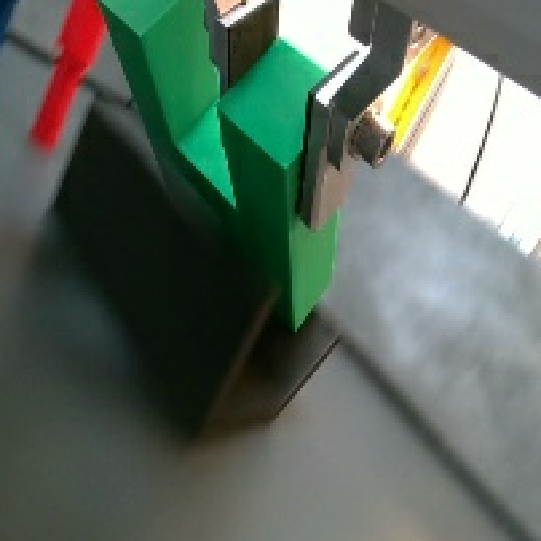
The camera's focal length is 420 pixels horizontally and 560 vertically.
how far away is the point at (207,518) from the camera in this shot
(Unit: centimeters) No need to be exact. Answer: 12 cm
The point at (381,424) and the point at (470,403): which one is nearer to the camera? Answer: the point at (381,424)
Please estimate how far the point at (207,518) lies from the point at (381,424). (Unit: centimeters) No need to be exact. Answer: 18 cm
